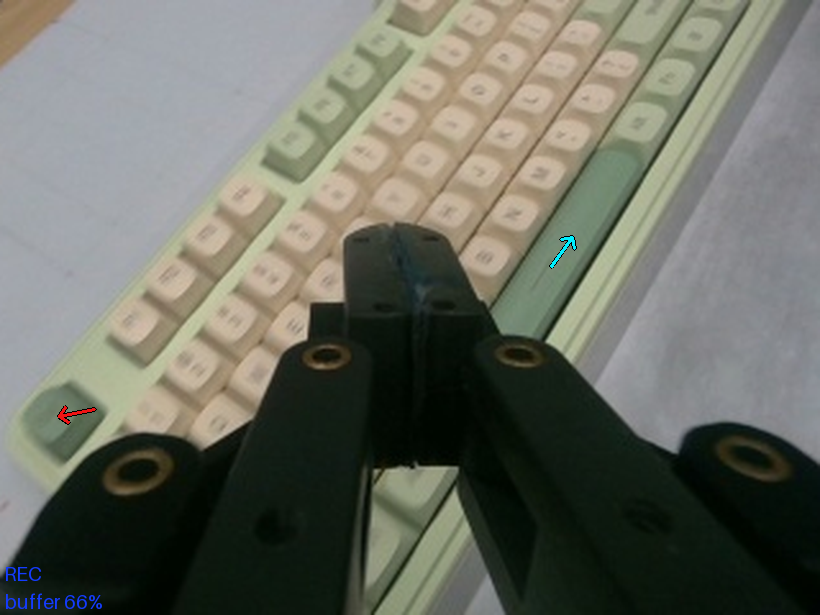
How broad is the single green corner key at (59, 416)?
20 millimetres
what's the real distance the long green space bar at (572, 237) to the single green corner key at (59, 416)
172 millimetres
